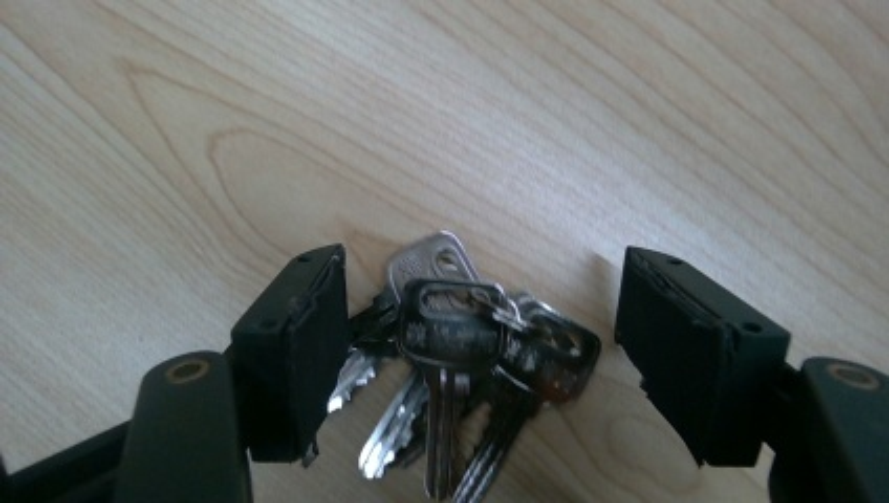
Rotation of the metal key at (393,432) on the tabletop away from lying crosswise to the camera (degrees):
56 deg
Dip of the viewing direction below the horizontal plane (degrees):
87 deg
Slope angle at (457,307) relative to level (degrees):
11 deg
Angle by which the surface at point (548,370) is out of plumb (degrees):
84 deg
